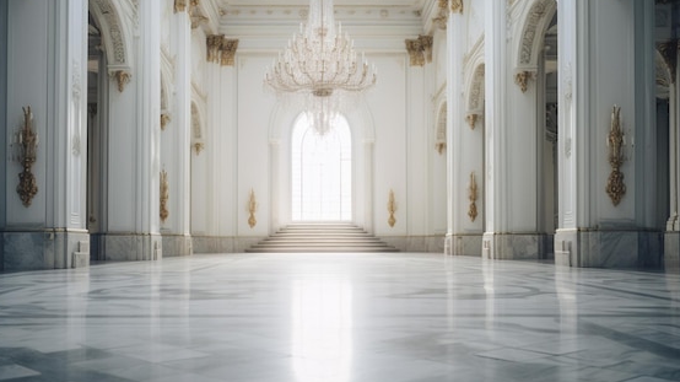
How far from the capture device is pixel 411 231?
24931 millimetres

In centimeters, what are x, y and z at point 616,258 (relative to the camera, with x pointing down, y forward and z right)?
(93, 1104, 383)

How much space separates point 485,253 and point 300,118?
461 inches

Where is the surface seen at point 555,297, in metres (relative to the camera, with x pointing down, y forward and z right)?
(0.82, 6.09, 1.65)

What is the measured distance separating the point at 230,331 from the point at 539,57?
1237 cm

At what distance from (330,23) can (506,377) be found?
1551 cm

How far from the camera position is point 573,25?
446 inches

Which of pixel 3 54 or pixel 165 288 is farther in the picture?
pixel 3 54

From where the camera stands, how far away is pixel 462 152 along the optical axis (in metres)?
19.5

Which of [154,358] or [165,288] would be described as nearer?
[154,358]

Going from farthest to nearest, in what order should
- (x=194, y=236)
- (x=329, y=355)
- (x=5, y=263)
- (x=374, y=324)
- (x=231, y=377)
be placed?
(x=194, y=236)
(x=5, y=263)
(x=374, y=324)
(x=329, y=355)
(x=231, y=377)

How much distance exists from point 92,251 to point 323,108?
242 inches

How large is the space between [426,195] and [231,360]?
2160cm

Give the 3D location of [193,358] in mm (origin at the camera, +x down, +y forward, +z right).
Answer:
(666, 3160, -585)

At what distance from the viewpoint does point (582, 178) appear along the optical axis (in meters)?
11.2

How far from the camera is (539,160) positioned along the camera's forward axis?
15.6 metres

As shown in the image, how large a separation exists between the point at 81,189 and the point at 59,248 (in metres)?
1.12

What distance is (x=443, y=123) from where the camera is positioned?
23653 millimetres

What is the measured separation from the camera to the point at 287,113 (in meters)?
25.5

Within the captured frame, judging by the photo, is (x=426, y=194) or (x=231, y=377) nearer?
(x=231, y=377)

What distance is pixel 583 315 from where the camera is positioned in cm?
481

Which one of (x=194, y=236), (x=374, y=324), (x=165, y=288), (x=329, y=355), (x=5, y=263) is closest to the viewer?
(x=329, y=355)

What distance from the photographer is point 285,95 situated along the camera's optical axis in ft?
64.0
